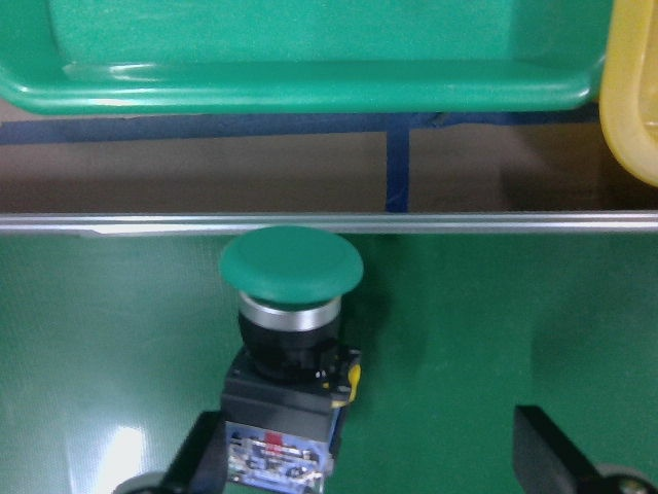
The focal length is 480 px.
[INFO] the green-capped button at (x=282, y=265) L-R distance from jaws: left 1 in
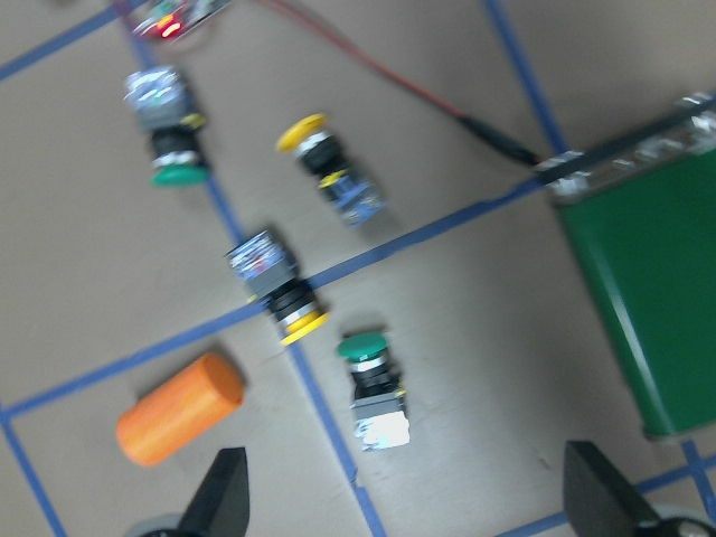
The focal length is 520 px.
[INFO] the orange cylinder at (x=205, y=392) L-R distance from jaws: left 5 in
